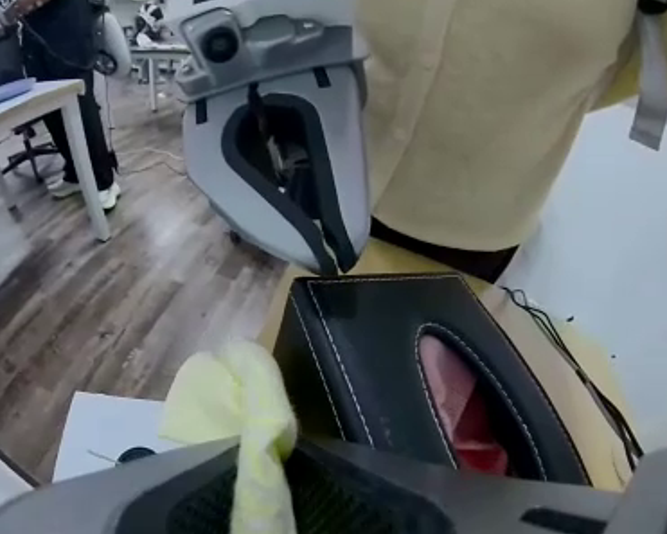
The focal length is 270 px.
1. Estimate the real-world distance between the spot at pixel [428, 315] and the black box at [391, 367]. Answer in a sentence.
The actual distance between the spot at pixel [428, 315] and the black box at [391, 367] is close to 48 mm.
2. how about the black box at [391, 367], is it farther than 200 mm from the camera
no
3. If I'm looking through this camera, how far away is the spot at pixel [241, 81]? Answer in a sentence.
The depth at the spot at pixel [241, 81] is 124 mm.
4. what is distance of the spot at pixel [428, 315] to the camera
Answer in a sentence.
The distance from the camera to the spot at pixel [428, 315] comes out to 150 mm.
5. How much extra depth does the spot at pixel [175, 310] have over the spot at pixel [216, 157]? Answer in a sentence.
Behind the spot at pixel [216, 157], at a greater camera distance, sits the spot at pixel [175, 310], by 824 mm.
6. Checking: how far is the spot at pixel [142, 265] from my camera right now? Answer in a sentence.
Seen from the camera, the spot at pixel [142, 265] lies at a depth of 1040 mm.
7. Would you say the spot at pixel [94, 265] or the spot at pixel [257, 432] is farther from the camera? Answer in a sentence.
Between the spot at pixel [94, 265] and the spot at pixel [257, 432], the one lying at greater depth is the spot at pixel [94, 265].
